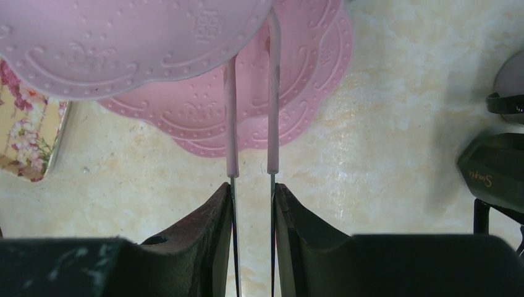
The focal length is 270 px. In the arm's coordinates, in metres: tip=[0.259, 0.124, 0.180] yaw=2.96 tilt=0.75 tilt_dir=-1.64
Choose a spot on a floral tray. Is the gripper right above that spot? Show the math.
Floral tray: at (33, 112)
Going straight down, the gripper lands at: (271, 150)
Error right in the picture ≈ -0.296 m
Error up in the picture ≈ 0.042 m
Picture right, in the arm's axes = (cos(yaw), sin(yaw)) = (cos(2.96), sin(2.96)) = (-0.984, 0.181)
Picture up, in the arm's axes = (-sin(yaw), cos(yaw)) = (-0.181, -0.984)
Move = error right * picture right + error up * picture up = -0.296 * (-0.984, 0.181) + 0.042 * (-0.181, -0.984) = (0.284, -0.095) m
Target = tip + move = (0.259, 0.124) + (0.284, -0.095) = (0.543, 0.029) m
Distance to move = sqrt(0.284^2 + (-0.095)^2) = 0.299 m
Lined up (within 0.02 m)? 0.299 >= 0.02, so no
